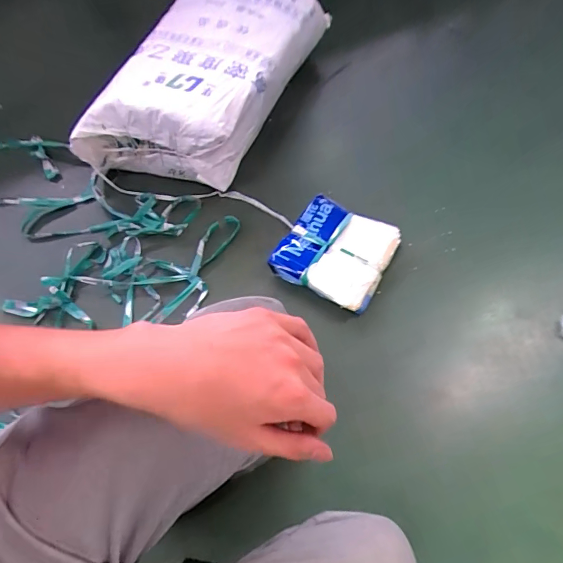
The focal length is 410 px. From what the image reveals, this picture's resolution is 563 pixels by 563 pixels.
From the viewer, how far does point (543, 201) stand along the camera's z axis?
1.100 metres

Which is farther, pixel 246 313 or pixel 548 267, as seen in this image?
pixel 548 267

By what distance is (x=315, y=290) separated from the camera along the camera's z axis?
859mm

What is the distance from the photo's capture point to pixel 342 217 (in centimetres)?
93.4

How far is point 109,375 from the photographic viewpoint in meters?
0.240

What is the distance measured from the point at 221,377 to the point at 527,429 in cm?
76.2

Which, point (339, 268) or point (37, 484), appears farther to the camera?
point (339, 268)

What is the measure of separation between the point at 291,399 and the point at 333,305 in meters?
0.668

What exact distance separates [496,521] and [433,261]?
514 mm

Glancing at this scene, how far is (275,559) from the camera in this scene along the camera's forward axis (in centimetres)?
43.6

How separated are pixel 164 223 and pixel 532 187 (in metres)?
0.976

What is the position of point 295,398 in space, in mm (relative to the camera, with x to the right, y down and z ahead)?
(8, 68, 235)

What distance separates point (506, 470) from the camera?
736 millimetres

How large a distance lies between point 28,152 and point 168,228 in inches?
18.01

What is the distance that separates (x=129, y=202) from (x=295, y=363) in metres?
0.890

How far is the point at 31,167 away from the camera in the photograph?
1.006 m

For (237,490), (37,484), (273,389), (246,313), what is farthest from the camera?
(237,490)

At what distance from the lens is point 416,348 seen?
0.837 meters

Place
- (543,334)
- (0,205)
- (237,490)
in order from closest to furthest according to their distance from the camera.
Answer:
(237,490) < (543,334) < (0,205)

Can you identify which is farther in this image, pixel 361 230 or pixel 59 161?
pixel 59 161

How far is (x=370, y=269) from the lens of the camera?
86.8 centimetres

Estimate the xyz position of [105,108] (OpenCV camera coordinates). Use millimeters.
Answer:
(-367, -360, 848)

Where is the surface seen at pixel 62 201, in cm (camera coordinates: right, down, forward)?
(-53.7, -19.6, 99.0)
